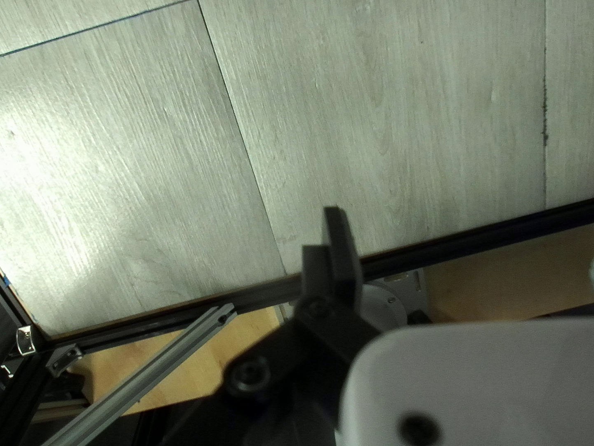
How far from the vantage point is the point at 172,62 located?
408mm

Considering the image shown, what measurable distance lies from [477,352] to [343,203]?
1.347 feet

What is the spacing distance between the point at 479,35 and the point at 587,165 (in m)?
0.197

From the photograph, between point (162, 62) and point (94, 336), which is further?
point (94, 336)

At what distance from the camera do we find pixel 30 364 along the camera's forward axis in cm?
51.2

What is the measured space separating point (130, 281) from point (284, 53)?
30.4cm

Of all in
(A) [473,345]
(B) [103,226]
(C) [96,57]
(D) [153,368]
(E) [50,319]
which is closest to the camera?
(A) [473,345]

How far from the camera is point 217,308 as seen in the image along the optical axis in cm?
51.3

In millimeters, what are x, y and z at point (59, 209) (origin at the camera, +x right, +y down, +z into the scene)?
(-249, -15, 465)

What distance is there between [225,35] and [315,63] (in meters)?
0.087

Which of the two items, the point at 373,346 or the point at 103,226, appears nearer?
the point at 373,346

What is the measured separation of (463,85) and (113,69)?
0.334 metres

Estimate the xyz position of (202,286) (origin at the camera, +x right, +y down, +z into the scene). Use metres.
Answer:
(-0.111, 0.075, 0.524)

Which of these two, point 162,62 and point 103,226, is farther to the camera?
point 103,226

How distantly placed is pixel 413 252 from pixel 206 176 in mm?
247

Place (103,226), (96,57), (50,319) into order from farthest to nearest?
(50,319) > (103,226) > (96,57)

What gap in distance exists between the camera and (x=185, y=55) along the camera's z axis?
40.6 centimetres

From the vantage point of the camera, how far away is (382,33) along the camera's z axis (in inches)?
16.16

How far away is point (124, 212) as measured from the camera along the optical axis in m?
0.472

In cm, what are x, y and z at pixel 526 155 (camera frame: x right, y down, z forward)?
(24.5, -7.2, 47.8)

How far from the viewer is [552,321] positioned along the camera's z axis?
0.086 m

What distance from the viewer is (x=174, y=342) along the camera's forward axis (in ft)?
1.553

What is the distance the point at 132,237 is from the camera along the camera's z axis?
0.486 m
